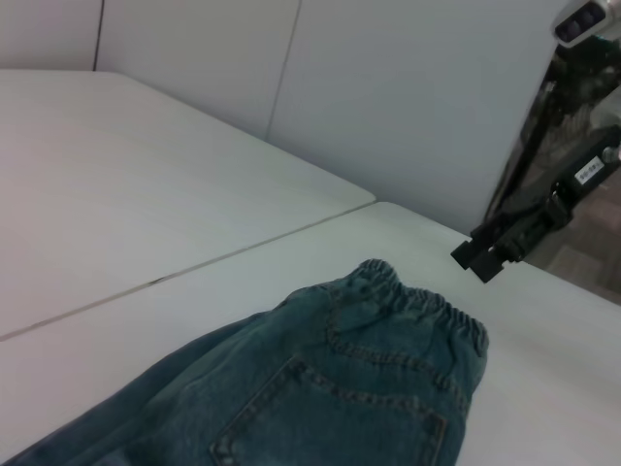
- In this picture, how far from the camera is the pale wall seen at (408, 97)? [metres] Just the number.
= 0.865
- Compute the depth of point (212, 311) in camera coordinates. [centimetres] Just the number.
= 48.3
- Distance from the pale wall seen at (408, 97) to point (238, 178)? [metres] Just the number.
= 0.283
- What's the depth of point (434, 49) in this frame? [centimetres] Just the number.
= 83.5
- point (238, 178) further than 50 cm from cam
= Yes
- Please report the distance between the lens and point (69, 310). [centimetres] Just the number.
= 43.6
